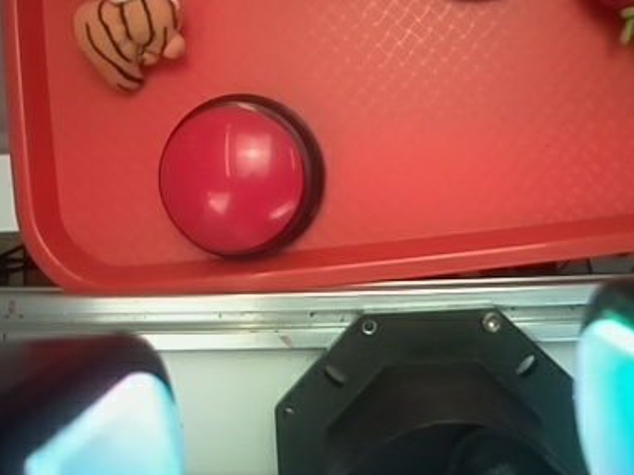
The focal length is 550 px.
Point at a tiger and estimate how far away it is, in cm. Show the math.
Position in the image: (127, 35)
Edges: (86, 56), (182, 16)
Size in pixels = sqrt((182 - 86)**2 + (56 - 16)**2) = 104 px
True size ~ 5.4 cm
Distance = focal length * true size / size in pixels = 550 * 5.4 / 104 = 28.6 cm
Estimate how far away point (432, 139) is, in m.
0.303
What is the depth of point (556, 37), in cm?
30.6
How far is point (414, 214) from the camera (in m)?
0.302
